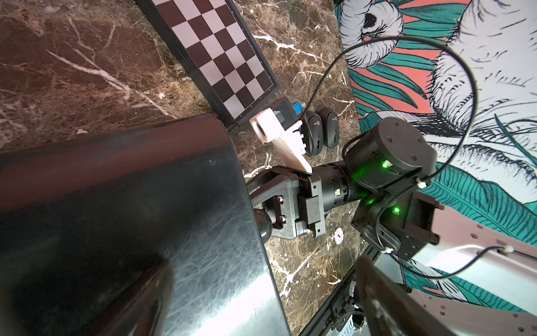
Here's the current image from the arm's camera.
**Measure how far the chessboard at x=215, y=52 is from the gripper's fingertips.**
about 29.0 centimetres

